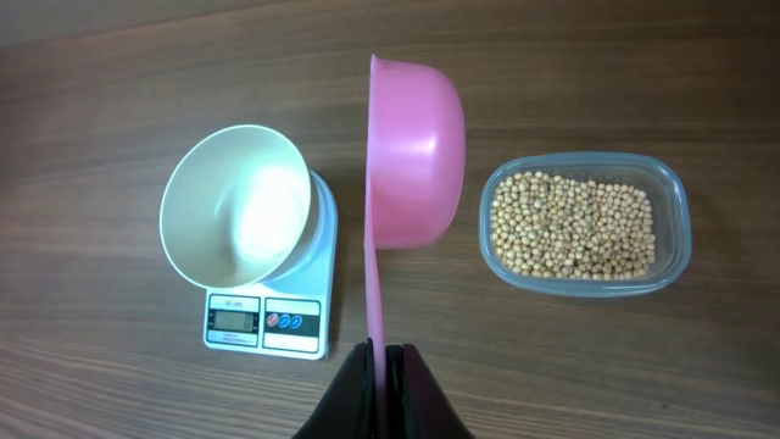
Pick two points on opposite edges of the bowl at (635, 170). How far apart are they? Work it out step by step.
Physical size ≈ 12.3 cm
Edges: (585, 153), (585, 296)
Size in pixels = 296 - 153 = 143 px
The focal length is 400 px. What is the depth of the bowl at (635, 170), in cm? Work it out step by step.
Depth = focal length × physical size / size in pixels = 400 × 12.3 / 143 = 34.4 cm
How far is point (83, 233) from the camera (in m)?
0.561
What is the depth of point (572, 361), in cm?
36.6
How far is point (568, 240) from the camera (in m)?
0.347
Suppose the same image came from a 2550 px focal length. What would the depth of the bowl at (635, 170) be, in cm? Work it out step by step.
Depth = focal length × physical size / size in pixels = 2550 × 12.3 / 143 = 219.3 cm
